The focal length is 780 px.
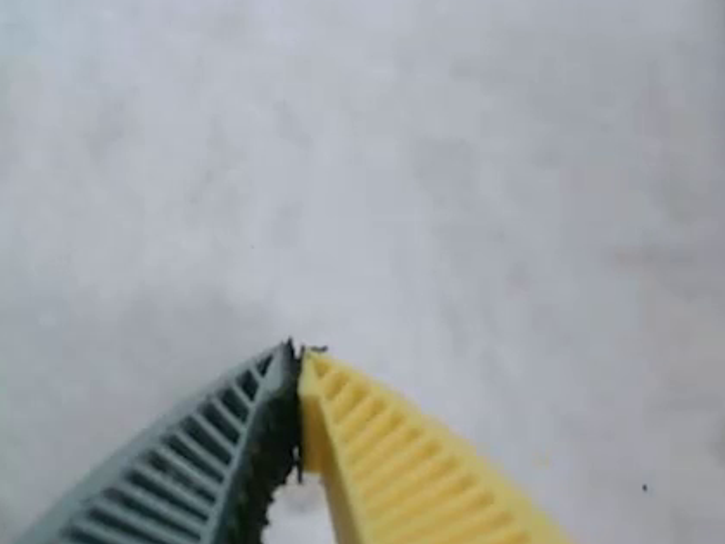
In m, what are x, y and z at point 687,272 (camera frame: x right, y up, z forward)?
(0.069, 0.000, 0.169)

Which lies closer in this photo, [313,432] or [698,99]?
[313,432]

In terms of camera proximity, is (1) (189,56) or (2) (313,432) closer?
(2) (313,432)

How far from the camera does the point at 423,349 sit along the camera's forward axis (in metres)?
0.16

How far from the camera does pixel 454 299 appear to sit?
0.16 meters

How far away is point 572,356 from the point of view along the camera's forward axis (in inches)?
6.37

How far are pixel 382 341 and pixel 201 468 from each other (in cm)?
6.1

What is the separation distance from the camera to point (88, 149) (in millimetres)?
167

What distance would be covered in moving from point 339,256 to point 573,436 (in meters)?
0.06

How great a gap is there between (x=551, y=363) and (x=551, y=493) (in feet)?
0.08

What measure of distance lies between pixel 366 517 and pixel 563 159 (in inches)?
4.10

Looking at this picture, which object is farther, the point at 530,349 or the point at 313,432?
the point at 530,349

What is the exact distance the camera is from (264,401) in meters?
0.12

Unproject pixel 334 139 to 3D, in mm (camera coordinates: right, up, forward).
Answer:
(-6, 30, 172)

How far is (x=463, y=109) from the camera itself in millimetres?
177

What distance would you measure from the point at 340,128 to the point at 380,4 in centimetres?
3.5

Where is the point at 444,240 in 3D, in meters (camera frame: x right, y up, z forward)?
(0.018, 0.007, 0.167)

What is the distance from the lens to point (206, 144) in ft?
0.56

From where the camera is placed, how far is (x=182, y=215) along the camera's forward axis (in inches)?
6.48

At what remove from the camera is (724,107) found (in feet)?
0.59

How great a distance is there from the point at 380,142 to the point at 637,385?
74 mm
